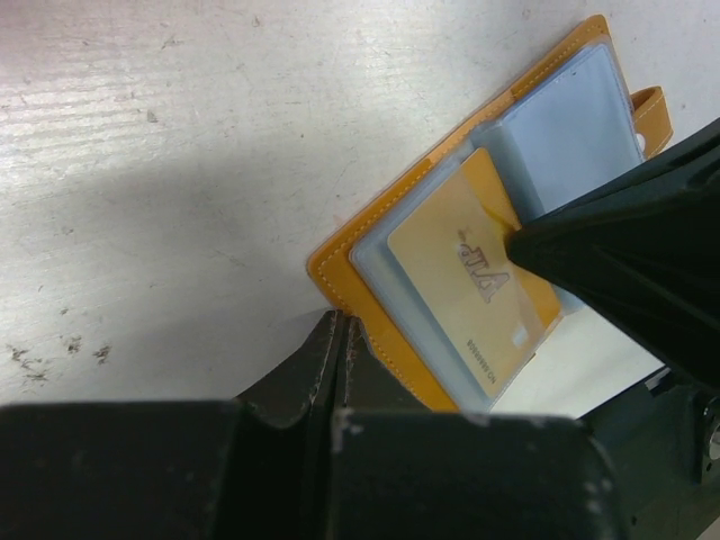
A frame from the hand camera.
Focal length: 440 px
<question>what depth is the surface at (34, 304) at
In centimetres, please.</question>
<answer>I'd estimate 11.2 centimetres.</answer>
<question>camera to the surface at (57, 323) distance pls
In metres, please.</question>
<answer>That's 0.115 metres.</answer>
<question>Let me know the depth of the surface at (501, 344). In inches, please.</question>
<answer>Close to 7.0 inches.</answer>
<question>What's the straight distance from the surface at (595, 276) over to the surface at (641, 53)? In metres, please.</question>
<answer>Roughly 0.128 metres in a straight line.</answer>
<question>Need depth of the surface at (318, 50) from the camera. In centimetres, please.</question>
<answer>It's about 13.3 centimetres away.</answer>
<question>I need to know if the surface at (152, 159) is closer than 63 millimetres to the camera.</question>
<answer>no</answer>
